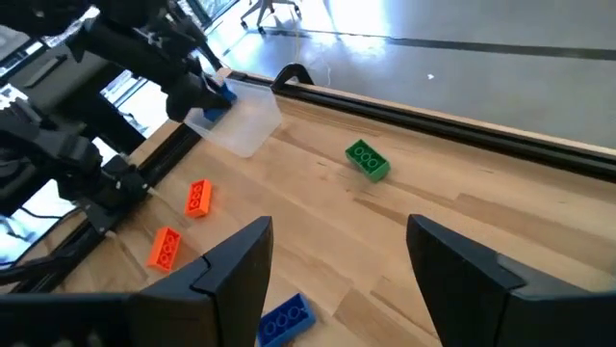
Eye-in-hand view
Question: Tell me the distance from the camera to point column 475, row 173. (in m) Answer in JSON.
Answer: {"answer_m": 0.39}

Question: whats closer to the camera point column 249, row 263 or point column 527, row 34
Answer in JSON.
Answer: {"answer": "point column 249, row 263"}

Question: how far past point column 544, row 40 is point column 286, row 21, depth-wise
(in m) Answer in JSON.
Answer: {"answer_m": 1.47}

Question: Report the depth value at point column 576, row 280. (in m) Answer in JSON.
Answer: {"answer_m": 0.29}

